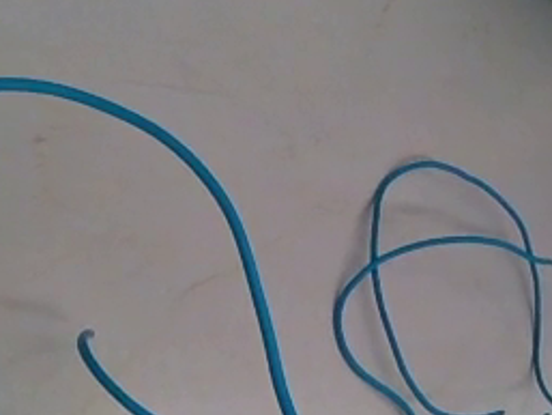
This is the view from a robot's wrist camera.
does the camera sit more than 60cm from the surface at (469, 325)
Nope.
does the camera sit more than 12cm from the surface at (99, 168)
Yep.
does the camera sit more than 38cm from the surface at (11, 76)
Nope.
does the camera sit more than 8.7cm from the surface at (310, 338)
Yep.
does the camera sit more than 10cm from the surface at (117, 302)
Yep.
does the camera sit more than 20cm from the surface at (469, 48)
Yep.
